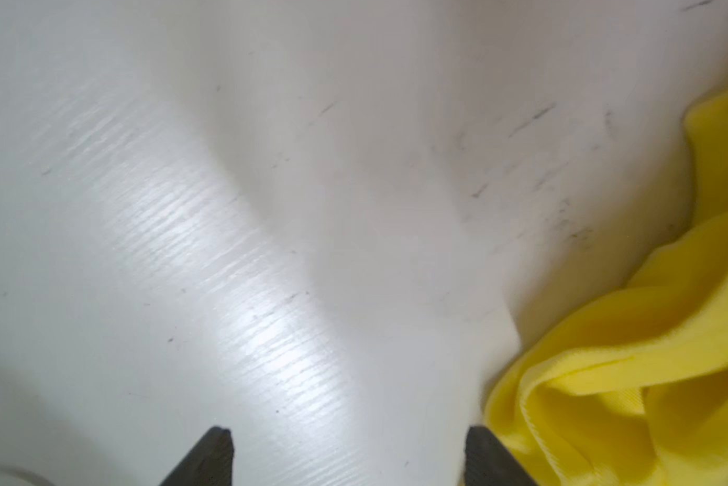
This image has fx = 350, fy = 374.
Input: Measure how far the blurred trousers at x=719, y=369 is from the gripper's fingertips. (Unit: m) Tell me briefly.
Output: It measures 0.154 m.
